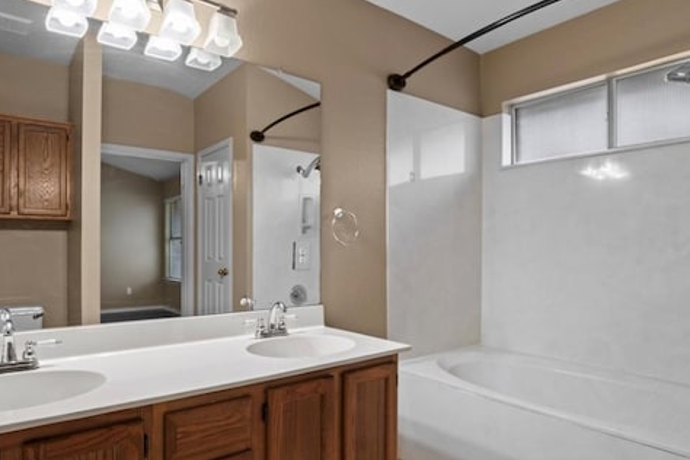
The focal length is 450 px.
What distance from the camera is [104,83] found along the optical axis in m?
1.74

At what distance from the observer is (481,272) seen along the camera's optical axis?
348 centimetres

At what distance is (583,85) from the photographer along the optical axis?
3.07m

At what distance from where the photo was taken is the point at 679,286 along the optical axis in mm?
2628

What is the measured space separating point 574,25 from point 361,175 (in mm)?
1702

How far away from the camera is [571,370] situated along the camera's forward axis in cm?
288

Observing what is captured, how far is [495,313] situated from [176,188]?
8.09ft

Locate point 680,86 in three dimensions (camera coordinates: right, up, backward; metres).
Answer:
(1.84, 0.79, -2.73)

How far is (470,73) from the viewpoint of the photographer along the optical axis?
136 inches

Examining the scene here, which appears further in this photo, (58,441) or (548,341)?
(548,341)

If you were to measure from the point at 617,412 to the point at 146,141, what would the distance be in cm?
283

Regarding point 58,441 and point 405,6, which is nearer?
point 58,441

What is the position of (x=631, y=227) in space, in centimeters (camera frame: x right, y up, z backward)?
(163, 1, -280)

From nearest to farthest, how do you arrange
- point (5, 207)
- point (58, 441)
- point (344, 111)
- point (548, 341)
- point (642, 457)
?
1. point (58, 441)
2. point (5, 207)
3. point (642, 457)
4. point (344, 111)
5. point (548, 341)

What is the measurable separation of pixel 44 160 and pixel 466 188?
2.67 metres

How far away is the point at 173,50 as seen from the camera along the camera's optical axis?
1918 millimetres

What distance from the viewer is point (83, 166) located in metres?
1.67

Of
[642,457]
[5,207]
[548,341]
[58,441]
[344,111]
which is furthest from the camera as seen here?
[548,341]

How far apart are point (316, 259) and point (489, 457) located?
4.27ft

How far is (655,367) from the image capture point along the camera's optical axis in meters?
2.69

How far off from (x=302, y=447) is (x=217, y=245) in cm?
95

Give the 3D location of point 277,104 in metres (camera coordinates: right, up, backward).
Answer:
(-0.35, 0.64, -2.30)

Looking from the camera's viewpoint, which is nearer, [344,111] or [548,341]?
[344,111]
